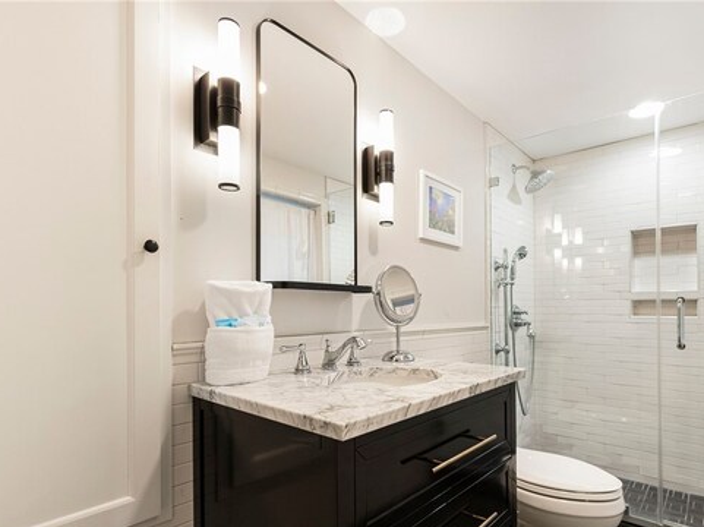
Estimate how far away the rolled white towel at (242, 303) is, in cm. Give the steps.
Endpoints: (204, 303), (271, 303)
Physical span ≈ 17.3 cm
Span in pixels = 271 - 204 = 67 px
Focal length ≈ 400 px
Depth = focal length * physical span / span in pixels = 400 * 17.3 / 67 = 103.3 cm
